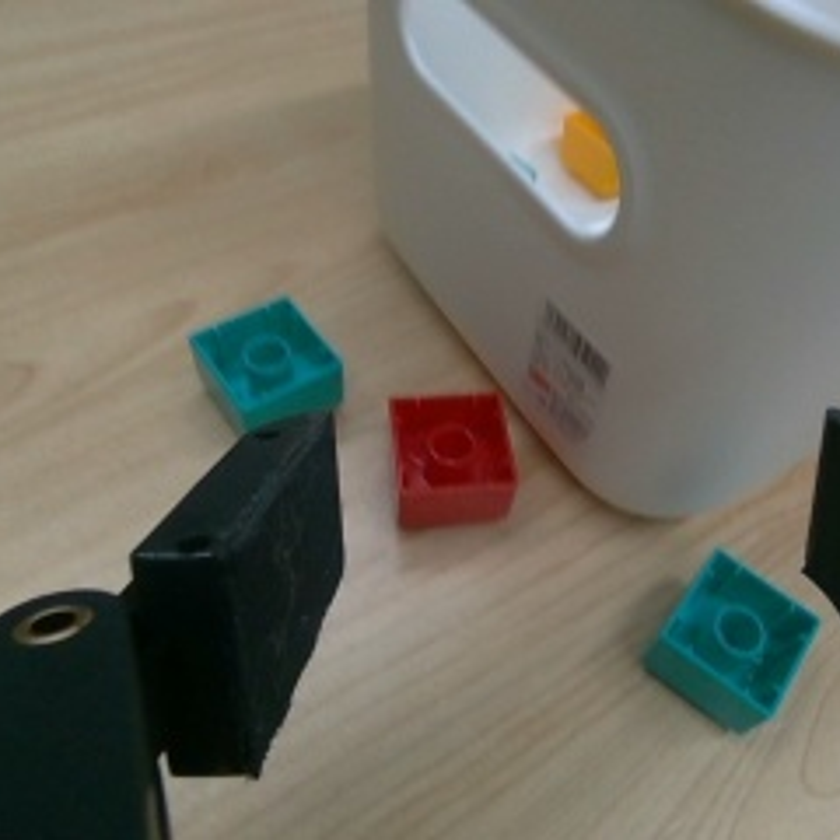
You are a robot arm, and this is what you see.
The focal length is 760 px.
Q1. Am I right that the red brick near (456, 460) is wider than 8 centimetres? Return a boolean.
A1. False

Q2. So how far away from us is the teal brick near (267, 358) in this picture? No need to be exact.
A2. About 22 centimetres.

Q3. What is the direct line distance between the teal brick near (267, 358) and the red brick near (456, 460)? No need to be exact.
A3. About 6 centimetres.

